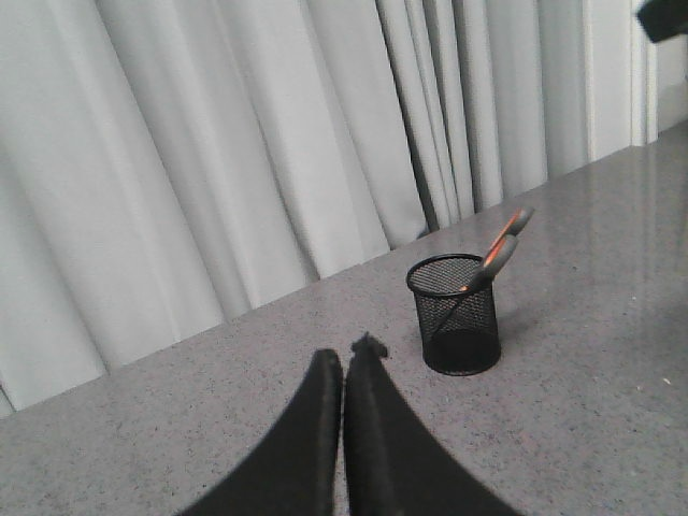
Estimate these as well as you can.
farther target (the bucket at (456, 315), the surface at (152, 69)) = The surface at (152, 69).
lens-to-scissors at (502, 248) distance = 19.1 inches.
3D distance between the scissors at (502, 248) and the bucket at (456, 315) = 3.1 inches.
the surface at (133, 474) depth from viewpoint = 19.6 inches.
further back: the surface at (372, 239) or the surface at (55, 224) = The surface at (372, 239).
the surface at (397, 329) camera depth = 25.1 inches.
